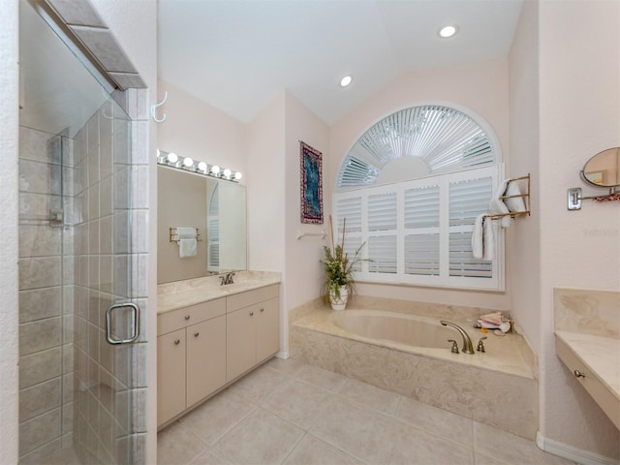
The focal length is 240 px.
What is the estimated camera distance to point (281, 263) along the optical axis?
256 cm

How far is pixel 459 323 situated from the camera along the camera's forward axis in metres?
2.47

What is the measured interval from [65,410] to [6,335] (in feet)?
3.83

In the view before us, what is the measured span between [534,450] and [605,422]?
402 millimetres

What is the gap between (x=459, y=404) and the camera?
1729 millimetres

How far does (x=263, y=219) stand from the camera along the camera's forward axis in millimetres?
2682

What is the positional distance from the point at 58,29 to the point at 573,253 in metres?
2.64

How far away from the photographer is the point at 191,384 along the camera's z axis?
1.74 metres

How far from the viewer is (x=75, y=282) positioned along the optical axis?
51.9 inches

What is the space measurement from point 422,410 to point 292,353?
127 centimetres

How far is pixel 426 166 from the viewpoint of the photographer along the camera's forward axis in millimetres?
2727

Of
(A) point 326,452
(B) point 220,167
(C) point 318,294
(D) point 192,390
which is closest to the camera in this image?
(A) point 326,452

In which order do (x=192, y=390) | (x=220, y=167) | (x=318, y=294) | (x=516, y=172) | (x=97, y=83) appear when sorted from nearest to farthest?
(x=97, y=83) → (x=192, y=390) → (x=516, y=172) → (x=220, y=167) → (x=318, y=294)

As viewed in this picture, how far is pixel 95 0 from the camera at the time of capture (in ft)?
2.87

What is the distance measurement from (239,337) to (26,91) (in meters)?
1.94

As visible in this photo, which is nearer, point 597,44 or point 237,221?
point 597,44

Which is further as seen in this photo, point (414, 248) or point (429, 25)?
point (414, 248)

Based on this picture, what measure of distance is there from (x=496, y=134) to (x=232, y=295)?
9.55ft

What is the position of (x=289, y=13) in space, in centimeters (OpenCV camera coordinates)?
(-16, -171, 190)

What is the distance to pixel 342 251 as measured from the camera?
125 inches

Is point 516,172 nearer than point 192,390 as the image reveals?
No

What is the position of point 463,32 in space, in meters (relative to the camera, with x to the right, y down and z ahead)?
(1.35, -1.76, 2.15)

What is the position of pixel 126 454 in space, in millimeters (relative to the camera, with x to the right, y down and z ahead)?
(-934, 1131, 1240)
